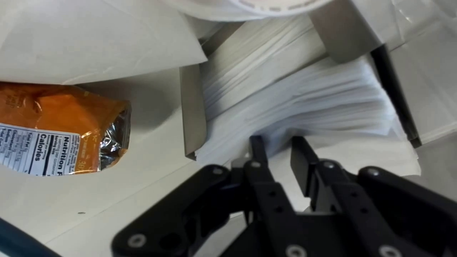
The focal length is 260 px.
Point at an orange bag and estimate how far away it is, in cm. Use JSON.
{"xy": [71, 121], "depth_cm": 22.4}
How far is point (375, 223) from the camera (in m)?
0.08
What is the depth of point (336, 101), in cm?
14.0
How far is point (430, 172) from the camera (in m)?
0.26
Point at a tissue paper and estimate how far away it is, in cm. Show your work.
Location: (257, 110)
Endpoints: (210, 121), (387, 95)
Span in the image = √((387 - 210)² + (121 - 95)²) = 179 px
Actual span ≈ 10.9 cm
Depth = focal length × actual span / span in the image = 260 × 10.9 / 179 = 15.8 cm
